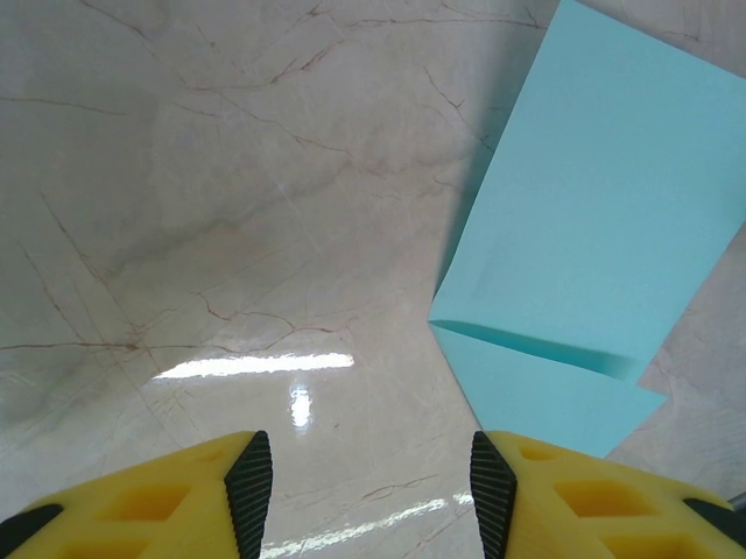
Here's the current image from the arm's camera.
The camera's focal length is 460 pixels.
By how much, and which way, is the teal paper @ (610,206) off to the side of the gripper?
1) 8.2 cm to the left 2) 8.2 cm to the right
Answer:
2
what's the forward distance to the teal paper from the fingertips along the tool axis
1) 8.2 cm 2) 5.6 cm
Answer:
1
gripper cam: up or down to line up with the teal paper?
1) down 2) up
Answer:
2
